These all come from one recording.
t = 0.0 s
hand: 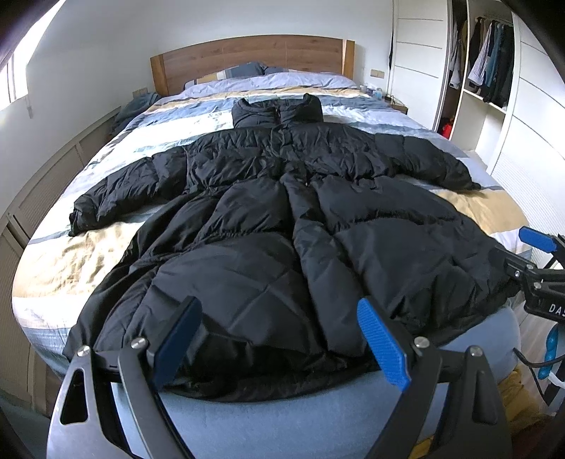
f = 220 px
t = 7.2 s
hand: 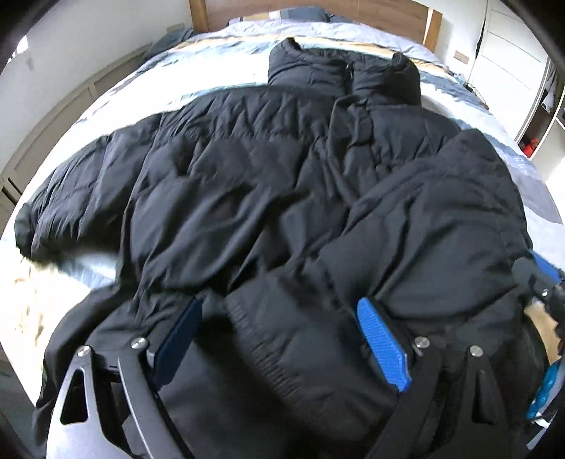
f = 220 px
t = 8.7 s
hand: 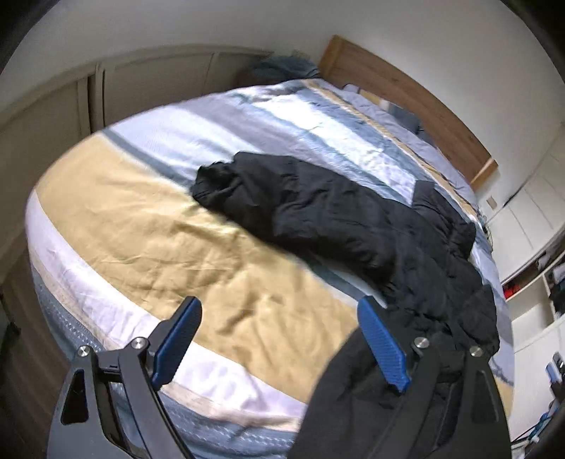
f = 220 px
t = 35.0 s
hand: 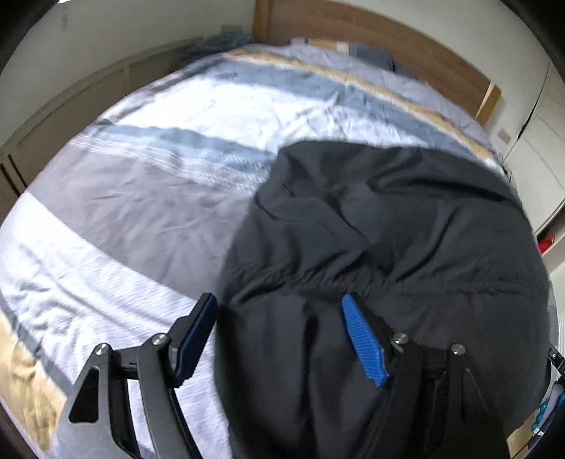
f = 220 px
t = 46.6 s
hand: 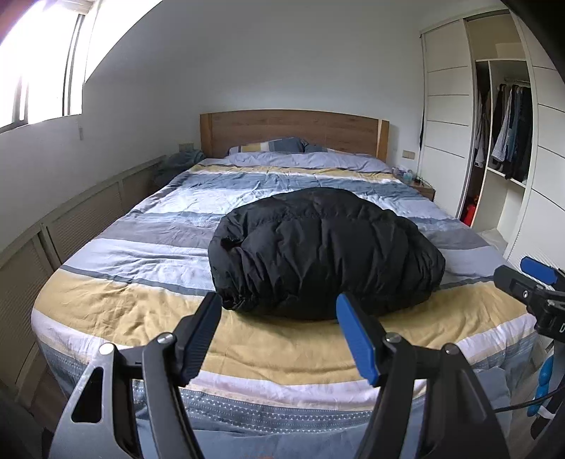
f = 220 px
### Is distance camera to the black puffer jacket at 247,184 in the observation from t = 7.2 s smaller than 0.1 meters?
No.

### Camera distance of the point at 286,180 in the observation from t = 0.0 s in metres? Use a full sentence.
The z-distance from the camera to the point at 286,180 in the observation from t = 0.0 s is 0.381 meters.

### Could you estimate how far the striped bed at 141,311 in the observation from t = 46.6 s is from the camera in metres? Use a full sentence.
The striped bed at 141,311 in the observation from t = 46.6 s lies at roughly 0.393 meters from the camera.

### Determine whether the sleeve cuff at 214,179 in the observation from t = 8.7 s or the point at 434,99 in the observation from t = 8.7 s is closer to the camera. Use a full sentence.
In the depth comparison of the sleeve cuff at 214,179 in the observation from t = 8.7 s and the point at 434,99 in the observation from t = 8.7 s, the closer one is the sleeve cuff at 214,179 in the observation from t = 8.7 s.

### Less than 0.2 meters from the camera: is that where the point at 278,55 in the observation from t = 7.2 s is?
No.

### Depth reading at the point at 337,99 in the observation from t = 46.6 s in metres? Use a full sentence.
The point at 337,99 in the observation from t = 46.6 s appears at a camera distance of 1.745 meters.

